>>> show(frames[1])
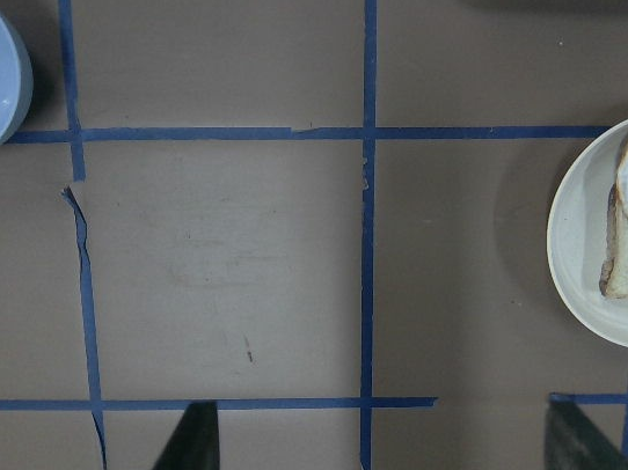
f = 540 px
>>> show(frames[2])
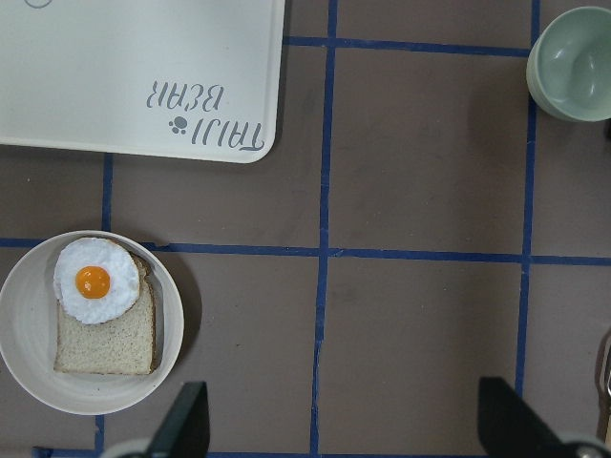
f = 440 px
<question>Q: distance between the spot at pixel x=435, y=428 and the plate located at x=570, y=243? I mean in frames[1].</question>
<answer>20 cm.</answer>
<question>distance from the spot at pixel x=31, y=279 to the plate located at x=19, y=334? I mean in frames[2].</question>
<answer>6 cm.</answer>
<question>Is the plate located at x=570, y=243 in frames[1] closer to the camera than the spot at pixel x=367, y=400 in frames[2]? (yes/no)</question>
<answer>Yes.</answer>
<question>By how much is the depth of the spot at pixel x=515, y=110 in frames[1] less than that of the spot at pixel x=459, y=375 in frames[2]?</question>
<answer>8 cm.</answer>
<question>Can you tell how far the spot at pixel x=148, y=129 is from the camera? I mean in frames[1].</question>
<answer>44 cm.</answer>
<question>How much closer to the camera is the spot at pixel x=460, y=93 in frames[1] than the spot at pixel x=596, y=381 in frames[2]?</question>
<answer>9 cm.</answer>
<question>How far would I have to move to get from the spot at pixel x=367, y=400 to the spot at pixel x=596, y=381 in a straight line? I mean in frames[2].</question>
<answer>27 cm.</answer>
